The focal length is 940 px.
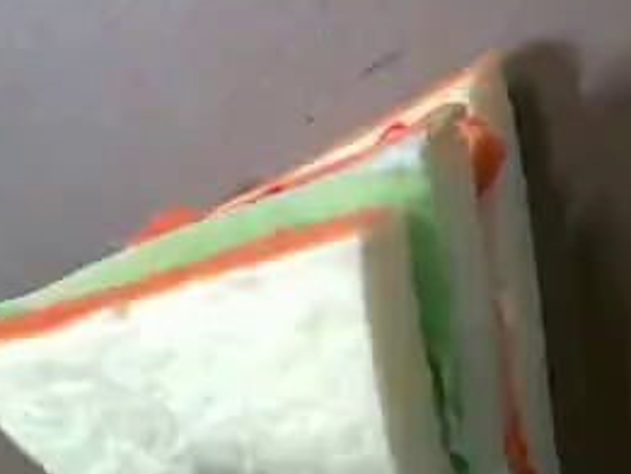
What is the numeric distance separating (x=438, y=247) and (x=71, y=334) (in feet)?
0.224

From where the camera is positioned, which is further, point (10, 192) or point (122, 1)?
point (10, 192)

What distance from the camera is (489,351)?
0.446 ft

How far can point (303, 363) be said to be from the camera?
12.8cm

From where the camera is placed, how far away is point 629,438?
163 mm

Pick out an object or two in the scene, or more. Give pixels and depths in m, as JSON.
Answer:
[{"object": "sandwich", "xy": [257, 438], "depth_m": 0.142}]

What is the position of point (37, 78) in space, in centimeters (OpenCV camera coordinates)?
(-6.2, -3.6, 21.7)

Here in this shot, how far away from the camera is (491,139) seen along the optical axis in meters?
0.131

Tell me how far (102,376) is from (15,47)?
94 mm

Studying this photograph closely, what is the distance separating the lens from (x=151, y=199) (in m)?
0.213

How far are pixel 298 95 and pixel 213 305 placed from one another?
0.173ft

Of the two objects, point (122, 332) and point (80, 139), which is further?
point (80, 139)

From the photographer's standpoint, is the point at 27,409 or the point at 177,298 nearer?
the point at 177,298

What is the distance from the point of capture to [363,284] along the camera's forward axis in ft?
0.381

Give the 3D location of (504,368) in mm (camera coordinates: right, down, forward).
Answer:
(29, 20, 144)

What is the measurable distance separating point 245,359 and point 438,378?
2.7cm

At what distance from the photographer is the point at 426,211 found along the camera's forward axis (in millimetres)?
119

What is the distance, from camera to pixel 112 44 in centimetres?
19.6
